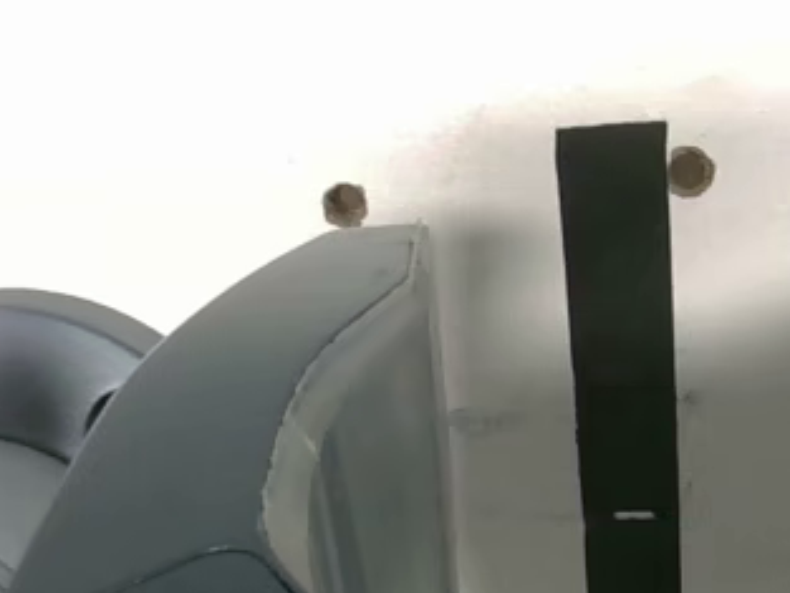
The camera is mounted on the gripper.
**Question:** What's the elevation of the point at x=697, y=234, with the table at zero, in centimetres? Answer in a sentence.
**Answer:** Its height is 0.0 centimeters.

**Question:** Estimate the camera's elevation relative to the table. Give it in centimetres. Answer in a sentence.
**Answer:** The camera is at 18.2 centimeters.

